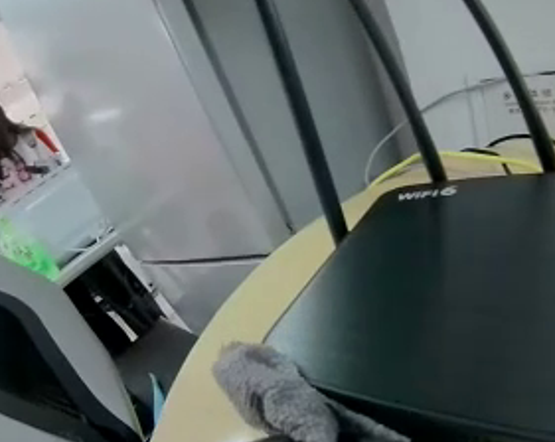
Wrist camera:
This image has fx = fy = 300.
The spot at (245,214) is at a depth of 14.7 in.
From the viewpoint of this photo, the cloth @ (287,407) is 3.7 in away.
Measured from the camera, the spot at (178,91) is 13.2 in away.
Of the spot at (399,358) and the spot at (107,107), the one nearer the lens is the spot at (399,358).
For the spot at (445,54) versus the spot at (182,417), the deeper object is the spot at (445,54).
